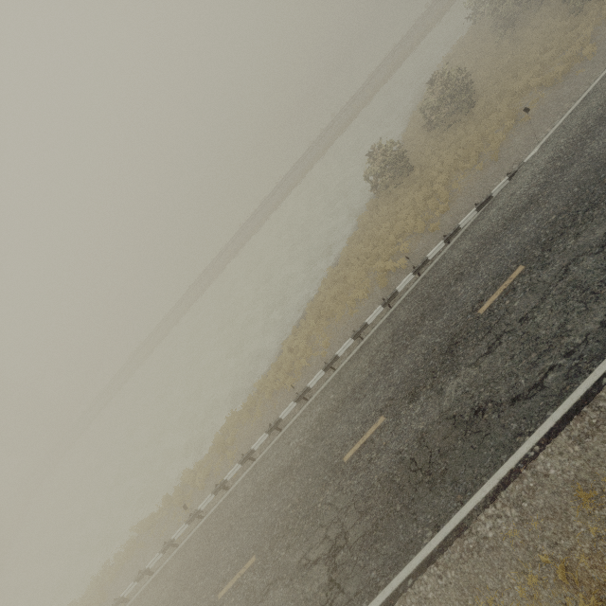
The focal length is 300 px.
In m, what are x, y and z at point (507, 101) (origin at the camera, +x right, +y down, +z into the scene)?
(11.72, -11.56, 17.41)

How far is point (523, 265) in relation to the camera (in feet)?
35.6

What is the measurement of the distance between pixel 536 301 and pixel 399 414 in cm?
588

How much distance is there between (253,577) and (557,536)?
397 inches

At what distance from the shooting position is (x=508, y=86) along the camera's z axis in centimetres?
1770

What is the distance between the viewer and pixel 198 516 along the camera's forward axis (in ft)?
49.4

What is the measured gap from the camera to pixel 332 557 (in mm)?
9781

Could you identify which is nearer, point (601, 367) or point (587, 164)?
point (601, 367)

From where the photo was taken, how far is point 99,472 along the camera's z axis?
101ft

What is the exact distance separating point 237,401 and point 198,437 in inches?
168

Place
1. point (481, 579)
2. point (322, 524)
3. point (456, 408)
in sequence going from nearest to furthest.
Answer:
point (481, 579) < point (456, 408) < point (322, 524)

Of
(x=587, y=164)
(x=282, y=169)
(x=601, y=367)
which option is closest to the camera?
(x=601, y=367)

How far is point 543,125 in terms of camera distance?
567 inches

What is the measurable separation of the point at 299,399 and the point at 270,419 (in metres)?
2.99

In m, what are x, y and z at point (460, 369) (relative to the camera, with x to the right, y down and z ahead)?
(5.36, 2.27, 10.30)

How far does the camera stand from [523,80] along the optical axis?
16891 mm

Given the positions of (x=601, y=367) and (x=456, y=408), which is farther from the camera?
(x=456, y=408)

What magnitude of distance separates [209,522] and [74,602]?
44.1 ft
